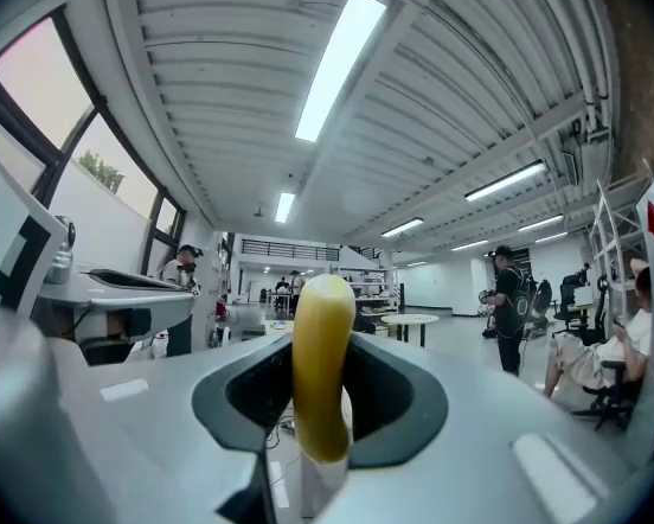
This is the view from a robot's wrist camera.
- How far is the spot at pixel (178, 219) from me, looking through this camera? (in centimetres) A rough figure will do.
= 254
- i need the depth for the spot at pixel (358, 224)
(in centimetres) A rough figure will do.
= 415
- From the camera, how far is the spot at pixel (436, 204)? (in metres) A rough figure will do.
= 2.94
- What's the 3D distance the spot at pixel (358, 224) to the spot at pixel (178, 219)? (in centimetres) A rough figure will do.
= 373
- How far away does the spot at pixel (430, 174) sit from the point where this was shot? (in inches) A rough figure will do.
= 83
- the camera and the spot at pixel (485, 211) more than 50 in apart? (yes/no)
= Yes.
